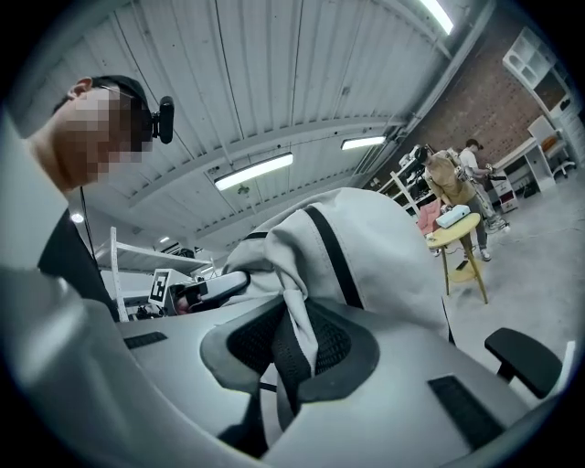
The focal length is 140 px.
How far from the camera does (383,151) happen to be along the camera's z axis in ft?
10.476

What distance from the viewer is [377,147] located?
10.378 feet

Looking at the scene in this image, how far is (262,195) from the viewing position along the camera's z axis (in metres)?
3.341

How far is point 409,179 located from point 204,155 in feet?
14.428

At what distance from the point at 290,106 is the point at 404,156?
3051 mm

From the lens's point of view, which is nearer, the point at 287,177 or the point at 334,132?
the point at 334,132

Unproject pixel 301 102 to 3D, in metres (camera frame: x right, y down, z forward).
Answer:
(0.109, -1.773, 1.520)

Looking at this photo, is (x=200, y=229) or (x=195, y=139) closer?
(x=195, y=139)

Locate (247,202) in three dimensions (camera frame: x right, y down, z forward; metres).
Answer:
(-1.152, -0.688, 3.315)

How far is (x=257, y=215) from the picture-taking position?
13.253 feet

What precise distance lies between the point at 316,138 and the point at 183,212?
9.958 feet

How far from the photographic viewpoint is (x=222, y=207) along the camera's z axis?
2.957m

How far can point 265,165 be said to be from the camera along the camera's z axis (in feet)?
6.233

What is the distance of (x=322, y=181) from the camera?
399.5 cm

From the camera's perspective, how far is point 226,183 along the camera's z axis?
183.6cm

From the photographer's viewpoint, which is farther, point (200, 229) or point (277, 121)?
point (200, 229)

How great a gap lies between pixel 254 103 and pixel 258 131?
1.386 ft

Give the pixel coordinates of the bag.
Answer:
(386, 249)
